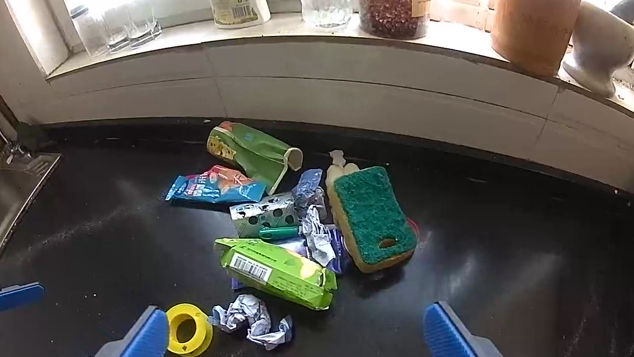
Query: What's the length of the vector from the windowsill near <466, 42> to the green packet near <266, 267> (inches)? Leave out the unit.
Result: 13.1
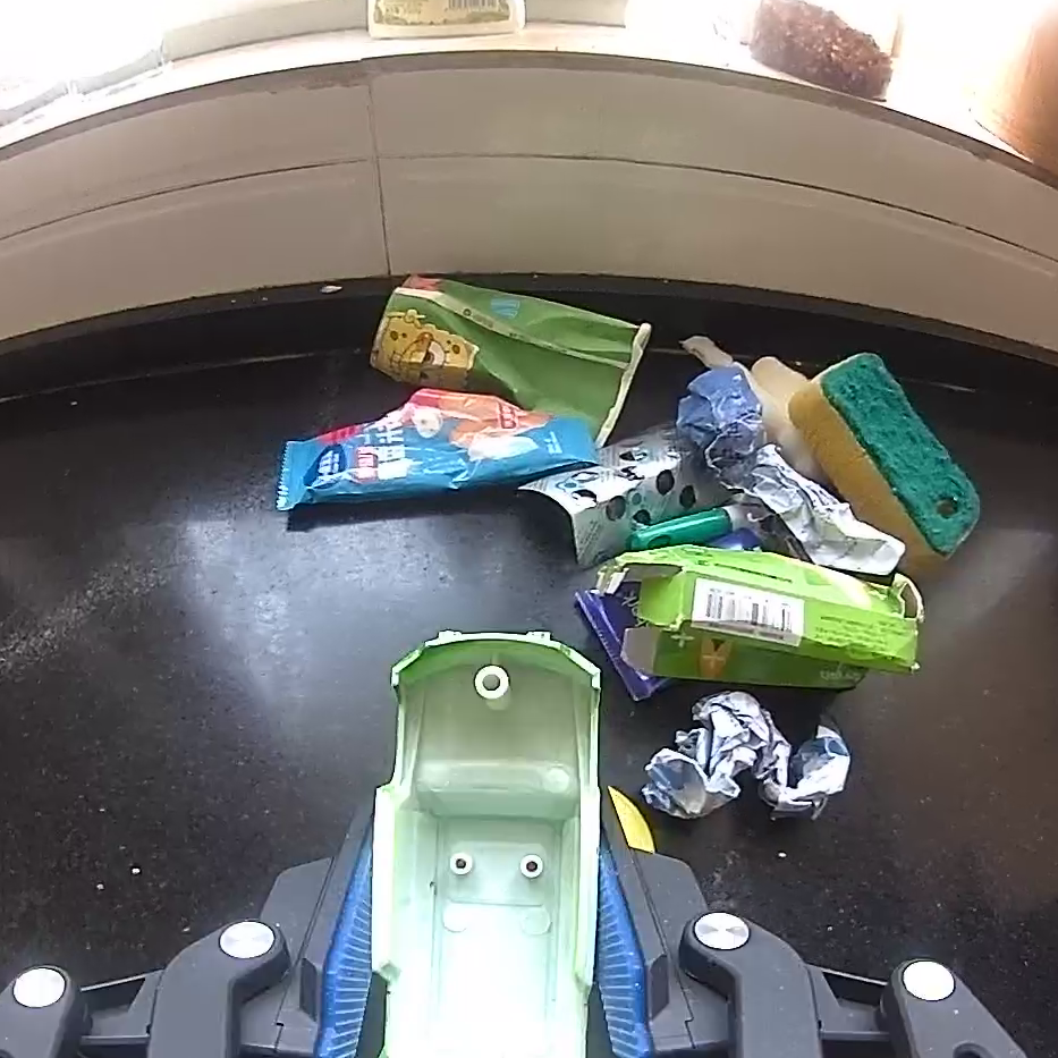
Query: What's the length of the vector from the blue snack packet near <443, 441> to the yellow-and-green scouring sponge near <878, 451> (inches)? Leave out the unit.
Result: 7.7
